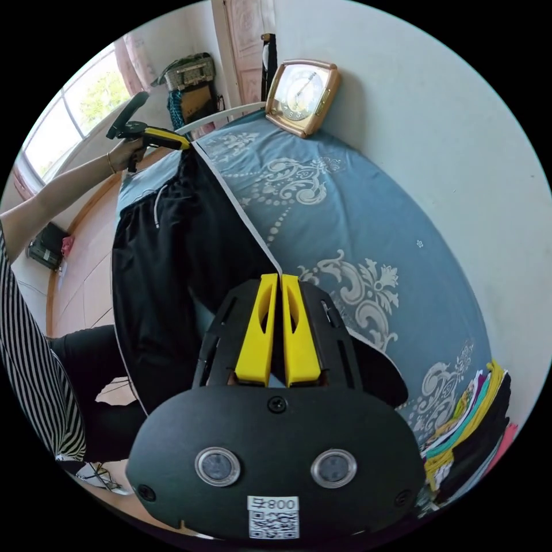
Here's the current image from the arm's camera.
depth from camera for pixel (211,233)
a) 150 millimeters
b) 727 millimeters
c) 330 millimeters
c)

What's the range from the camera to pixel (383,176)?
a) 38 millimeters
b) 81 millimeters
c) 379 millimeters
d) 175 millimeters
c)

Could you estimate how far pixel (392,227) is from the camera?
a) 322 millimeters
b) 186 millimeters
a)

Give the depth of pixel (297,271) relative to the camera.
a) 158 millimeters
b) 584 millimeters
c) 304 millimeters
c)

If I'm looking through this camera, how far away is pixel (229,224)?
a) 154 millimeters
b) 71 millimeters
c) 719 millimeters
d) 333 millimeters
d)

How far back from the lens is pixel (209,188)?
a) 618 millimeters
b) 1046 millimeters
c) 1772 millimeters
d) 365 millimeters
d)

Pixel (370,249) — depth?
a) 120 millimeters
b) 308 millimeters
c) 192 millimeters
b)

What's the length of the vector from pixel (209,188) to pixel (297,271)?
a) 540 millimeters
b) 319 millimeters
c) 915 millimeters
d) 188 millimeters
b)

